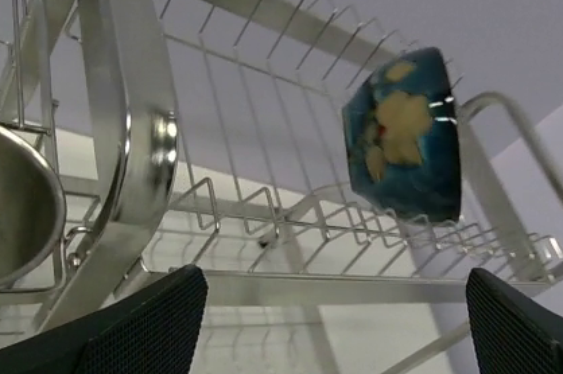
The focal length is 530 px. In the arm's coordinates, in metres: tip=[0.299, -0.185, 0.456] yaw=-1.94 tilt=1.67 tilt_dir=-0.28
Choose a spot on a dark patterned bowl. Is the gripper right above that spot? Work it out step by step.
Dark patterned bowl: pixel (400, 116)
Spot straight below the gripper: below the picture
Error right in the picture ≈ 0.068 m
Error up in the picture ≈ 0.193 m
Picture right, in the arm's axes = (cos(yaw), sin(yaw)) = (cos(-1.94), sin(-1.94)) = (-0.361, -0.933)
Picture up, in the arm's axes = (-sin(yaw), cos(yaw)) = (0.933, -0.361)
Move = error right × picture right + error up × picture up = 0.068 × (-0.361, -0.933) + 0.193 × (0.933, -0.361) = (0.156, -0.133) m
Target = tip + move = (0.299, -0.185) + (0.156, -0.133) = (0.455, -0.318) m
Length of the move = √(0.156² + (-0.133)²) = 0.205 m
Lined up (within 0.02 m)? 0.205 ≥ 0.02, so no
